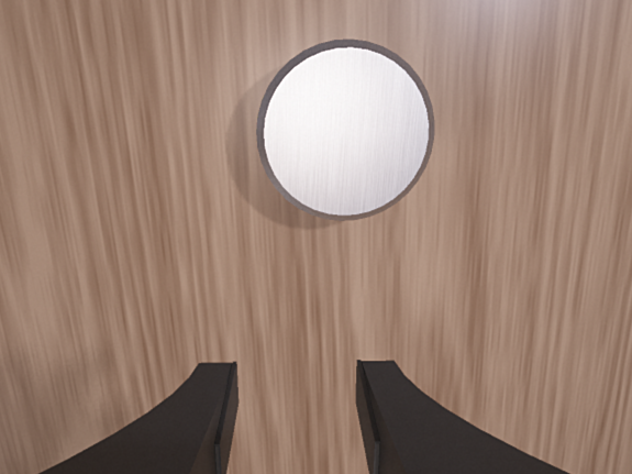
Tell me the distance from the viewpoint to pixel [4, 262]. Use centimeters. No need to be exact.
Answer: 28 centimeters
dist the can at [345, 130] to pixel [47, 311], in centimeters? No need to be exact.
Answer: 20 centimeters
How much distance separates the camera from the can at [345, 130], in centimeters? No need to be exact.
Answer: 24 centimeters
